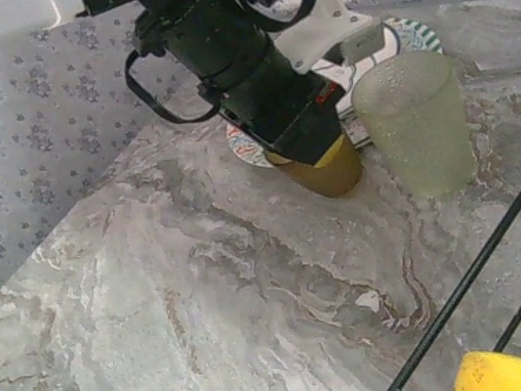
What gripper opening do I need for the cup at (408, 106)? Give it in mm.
My estimate is 73mm.
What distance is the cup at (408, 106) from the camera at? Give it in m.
It's roughly 0.404m from the lens.
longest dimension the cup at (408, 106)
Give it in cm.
Roughly 12.5cm.
